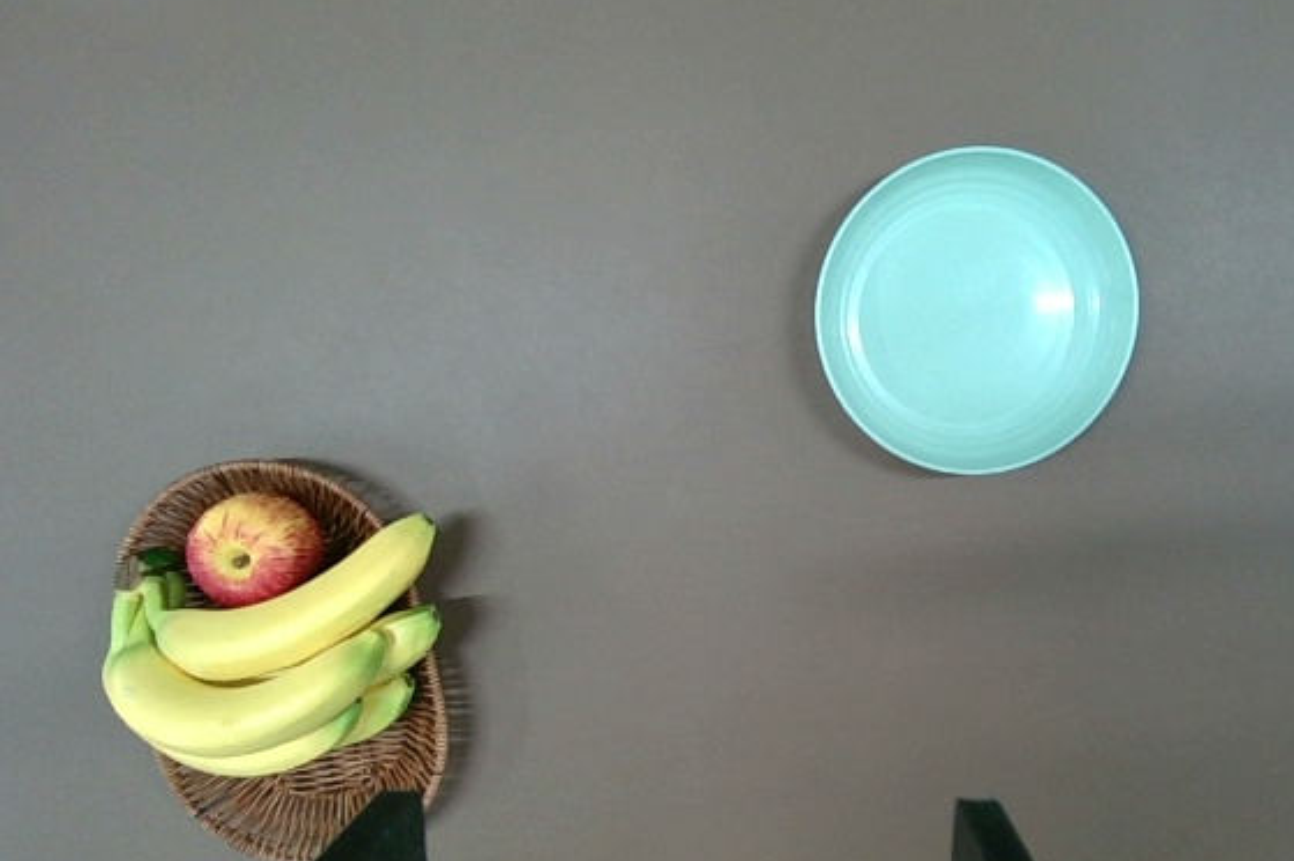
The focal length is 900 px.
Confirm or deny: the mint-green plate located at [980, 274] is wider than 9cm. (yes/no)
Yes
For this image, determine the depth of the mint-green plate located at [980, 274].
56.7cm
